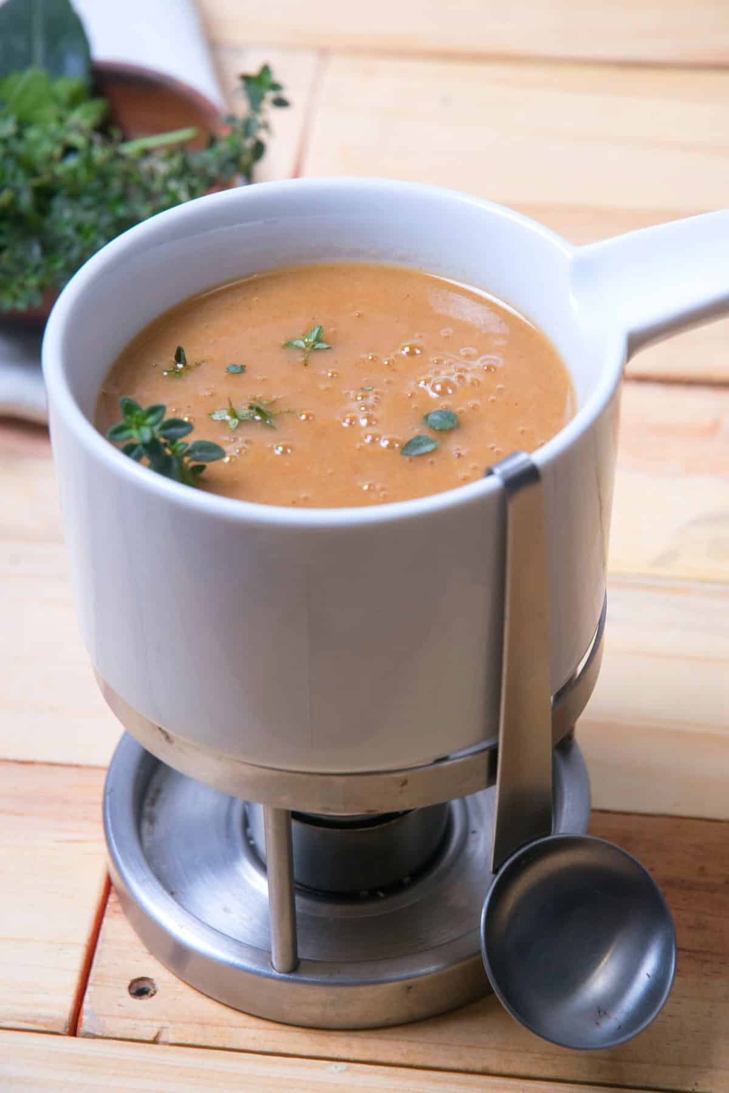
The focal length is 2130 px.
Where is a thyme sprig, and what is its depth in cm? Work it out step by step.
Position in the image: (162, 442)
Edge pixels: (121, 418), (205, 466)
Apparent size = √((205 − 121)² + (466 − 418)²) = 97 px
True size ≈ 2.0 cm
Distance from the camera = focal length × true size / apparent size = 2130 × 2.0 / 97 = 43.9 cm
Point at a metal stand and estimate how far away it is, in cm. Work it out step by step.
Position in the image: (333, 932)
Edge pixels: (114, 877), (478, 926)
Apparent size = √((478 − 114)² + (926 − 877)²) = 367 px
True size ≈ 9.2 cm
Distance from the camera = focal length × true size / apparent size = 2130 × 9.2 / 367 = 53.4 cm
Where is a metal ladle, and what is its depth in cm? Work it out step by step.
Position in the image: (547, 881)
Edge pixels: (499, 466), (590, 1047)
Apparent size = √((590 − 499)² + (1047 − 466)²) = 588 px
True size ≈ 13.6 cm
Distance from the camera = focal length × true size / apparent size = 2130 × 13.6 / 588 = 49.3 cm
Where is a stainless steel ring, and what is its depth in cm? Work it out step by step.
Position in the image: (354, 786)
Edge pixels: (149, 751), (573, 725)
Apparent size = √((573 − 149)² + (751 − 725)²) = 425 px
True size ≈ 9.4 cm
Distance from the camera = focal length × true size / apparent size = 2130 × 9.4 / 425 = 47.1 cm
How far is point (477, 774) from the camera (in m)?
0.47
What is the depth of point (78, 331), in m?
0.48
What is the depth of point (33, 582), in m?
0.63
